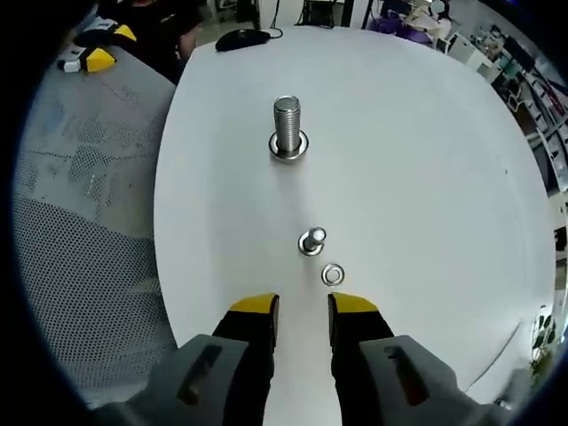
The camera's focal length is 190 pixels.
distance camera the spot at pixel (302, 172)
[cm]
17.8
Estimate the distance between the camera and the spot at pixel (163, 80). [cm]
21.1
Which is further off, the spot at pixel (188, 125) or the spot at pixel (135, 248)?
spot at pixel (188, 125)
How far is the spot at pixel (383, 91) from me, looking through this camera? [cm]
21.7
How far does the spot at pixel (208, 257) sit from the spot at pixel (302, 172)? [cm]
12.1
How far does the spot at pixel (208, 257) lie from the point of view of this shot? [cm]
15.8
